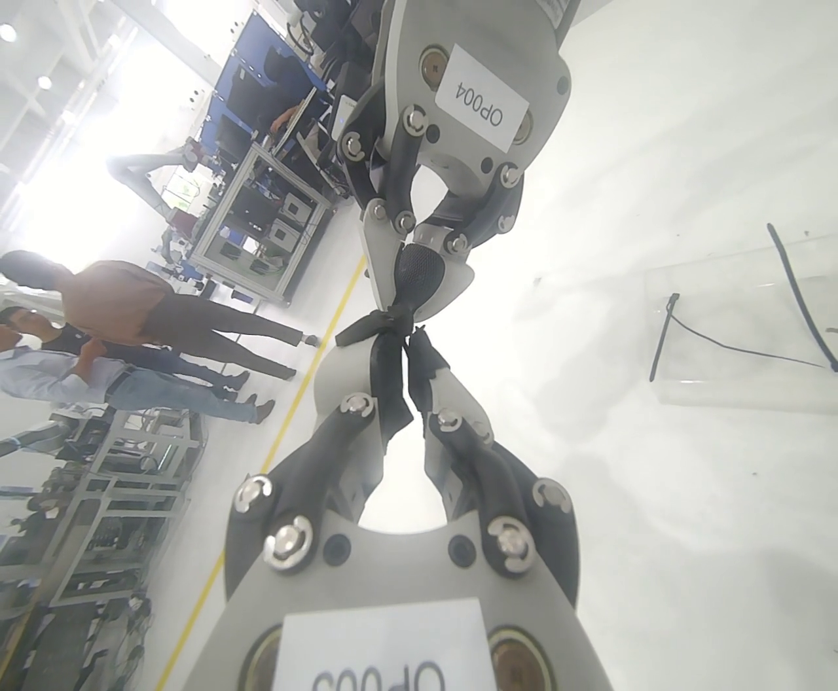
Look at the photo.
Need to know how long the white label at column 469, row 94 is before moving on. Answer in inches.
About 1.4 inches, I think.
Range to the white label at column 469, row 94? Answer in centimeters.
Looks like 10.8 centimeters.
